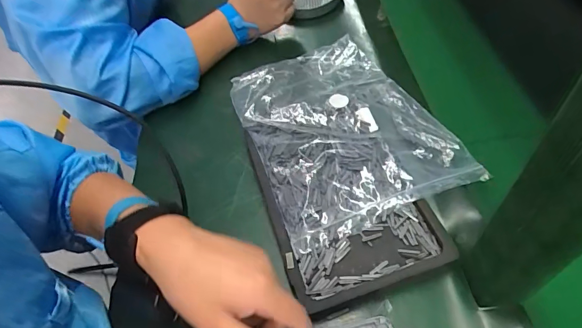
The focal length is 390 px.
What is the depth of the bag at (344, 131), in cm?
47.9
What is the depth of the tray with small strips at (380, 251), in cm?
41.7
